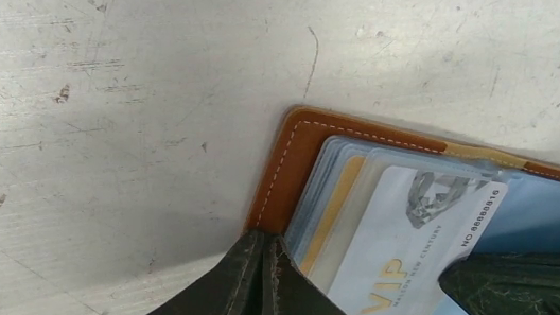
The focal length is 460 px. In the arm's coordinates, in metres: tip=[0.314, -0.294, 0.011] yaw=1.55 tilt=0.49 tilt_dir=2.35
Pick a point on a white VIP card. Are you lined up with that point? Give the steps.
White VIP card: at (416, 235)
Spot straight below the gripper: (258, 232)
Error right in the picture: about 0.055 m
Error up in the picture: about -0.008 m
Picture right, in the arm's axes = (cos(yaw), sin(yaw)) = (cos(1.55), sin(1.55)) = (0.021, 1.000)
Picture up, in the arm's axes = (-sin(yaw), cos(yaw)) = (-1.000, 0.021)
Move = error right * picture right + error up * picture up = 0.055 * (0.021, 1.000) + (-0.008) * (-1.000, 0.021) = (0.009, 0.055) m
Goal = tip + move = (0.314, -0.294) + (0.009, 0.055) = (0.323, -0.239) m
Length of the move = sqrt(0.009^2 + 0.055^2) = 0.056 m
Lined up (within 0.02 m)? 0.056 >= 0.02, so no
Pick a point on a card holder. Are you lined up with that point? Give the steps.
Card holder: at (276, 172)
Spot straight below the gripper: (258, 232)
Error right in the picture: about 0.006 m
Error up in the picture: about 0.023 m
Picture right, in the arm's axes = (cos(yaw), sin(yaw)) = (cos(1.55), sin(1.55)) = (0.021, 1.000)
Picture up, in the arm's axes = (-sin(yaw), cos(yaw)) = (-1.000, 0.021)
Move = error right * picture right + error up * picture up = 0.006 * (0.021, 1.000) + 0.023 * (-1.000, 0.021) = (-0.023, 0.006) m
Goal = tip + move = (0.314, -0.294) + (-0.023, 0.006) = (0.291, -0.288) m
Length of the move = sqrt((-0.023)^2 + 0.006^2) = 0.024 m
Lined up (within 0.02 m)? 0.024 >= 0.02, so no
